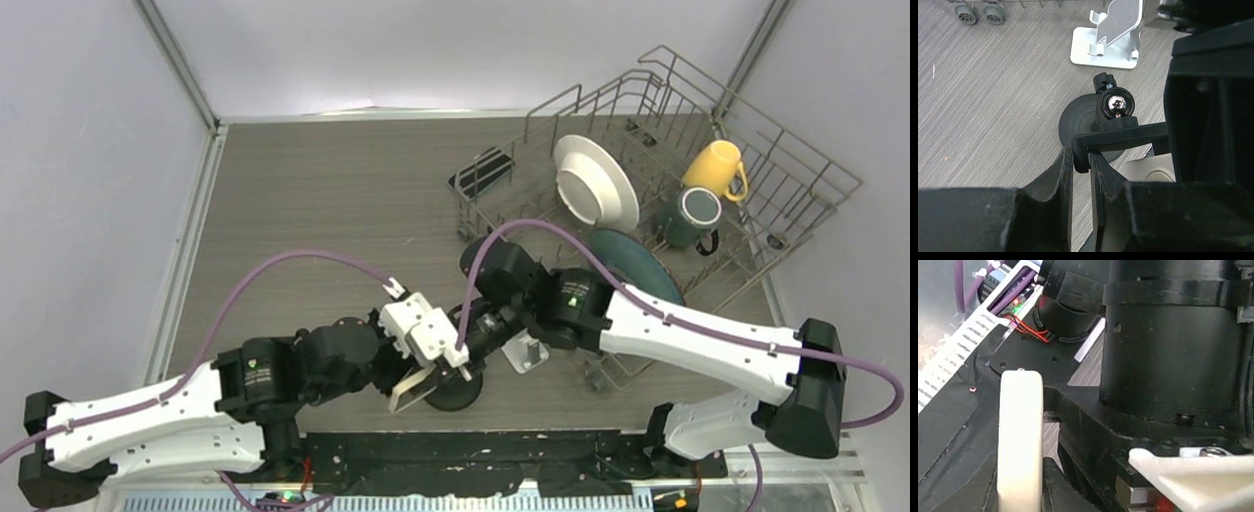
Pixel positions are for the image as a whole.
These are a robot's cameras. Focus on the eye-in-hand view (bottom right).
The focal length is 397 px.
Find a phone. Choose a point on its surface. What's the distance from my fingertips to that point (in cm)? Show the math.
Where the fingertips would meet: at (1020, 466), depth ≈ 14.9 cm
Phone: at (1019, 419), depth ≈ 10.5 cm
Forward = object depth - fingertip depth = 10.5 - 14.9 = -4.4 cm
Right of the fingertips ≈ 0.1 cm
Down from the fingertips ≈ -1.8 cm
Total distance = √(forward² + right² + down²) = √((-4.4)² + 0.1² + (-1.8)²) = 4.8 cm
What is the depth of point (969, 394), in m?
0.401
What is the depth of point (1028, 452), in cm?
10.4
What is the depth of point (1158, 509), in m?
0.088
